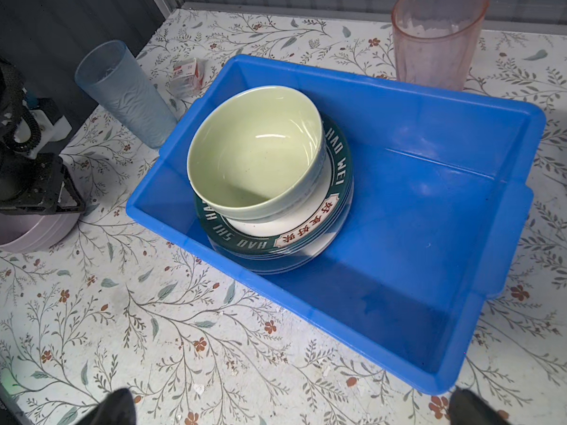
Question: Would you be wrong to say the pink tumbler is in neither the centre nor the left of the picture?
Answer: no

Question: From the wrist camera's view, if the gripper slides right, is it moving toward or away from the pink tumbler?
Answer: toward

